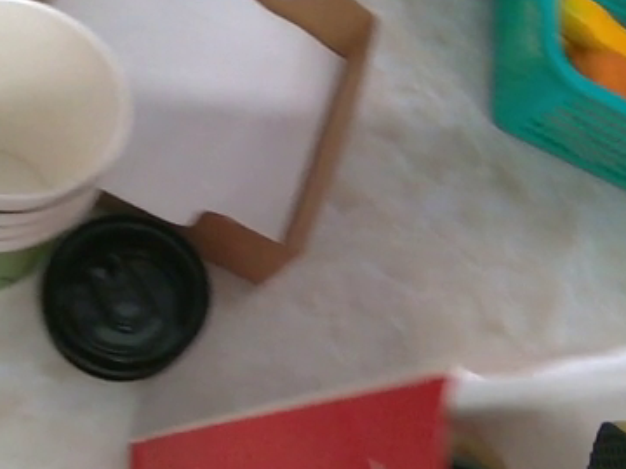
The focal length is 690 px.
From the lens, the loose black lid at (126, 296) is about 37 centimeters away.
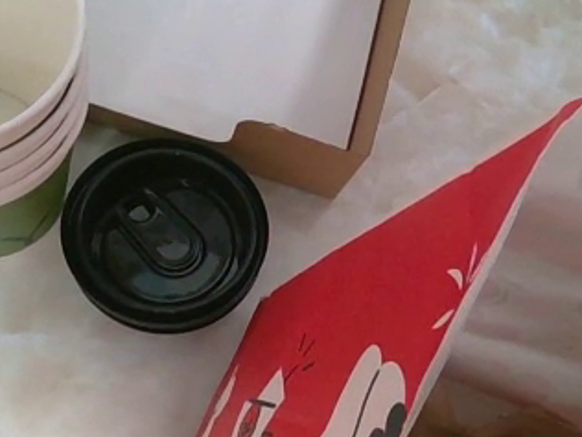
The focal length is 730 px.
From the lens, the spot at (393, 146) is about 41 centimeters away.
